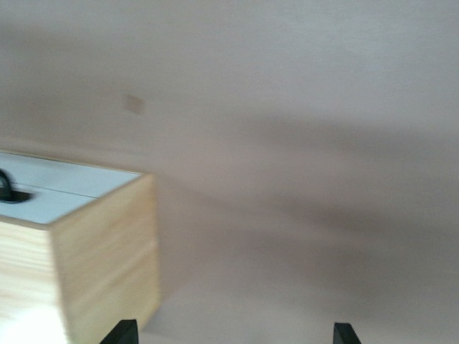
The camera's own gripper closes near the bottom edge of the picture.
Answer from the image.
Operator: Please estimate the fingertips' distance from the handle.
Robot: The distance from the fingertips to the handle is 0.366 metres.
